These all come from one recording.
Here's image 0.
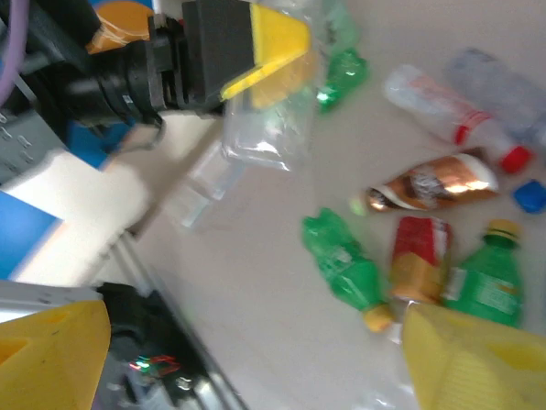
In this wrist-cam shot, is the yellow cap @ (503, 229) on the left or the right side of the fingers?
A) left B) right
B

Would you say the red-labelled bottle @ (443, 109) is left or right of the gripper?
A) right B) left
A

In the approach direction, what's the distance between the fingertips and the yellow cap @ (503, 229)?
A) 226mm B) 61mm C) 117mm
A

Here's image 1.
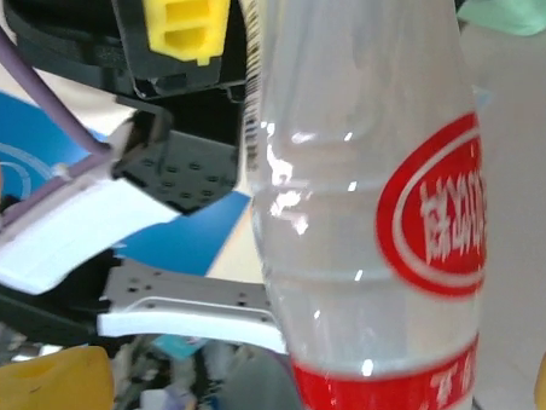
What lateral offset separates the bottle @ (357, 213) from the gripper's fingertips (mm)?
6mm right.

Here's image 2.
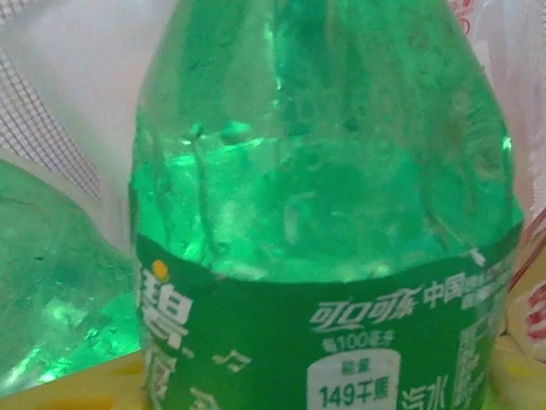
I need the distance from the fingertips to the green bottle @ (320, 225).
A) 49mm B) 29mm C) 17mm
A

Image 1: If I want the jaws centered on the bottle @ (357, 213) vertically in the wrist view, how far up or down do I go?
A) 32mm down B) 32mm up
B

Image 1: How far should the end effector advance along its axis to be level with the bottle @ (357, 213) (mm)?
6mm.

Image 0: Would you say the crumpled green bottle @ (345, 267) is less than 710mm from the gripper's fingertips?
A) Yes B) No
A

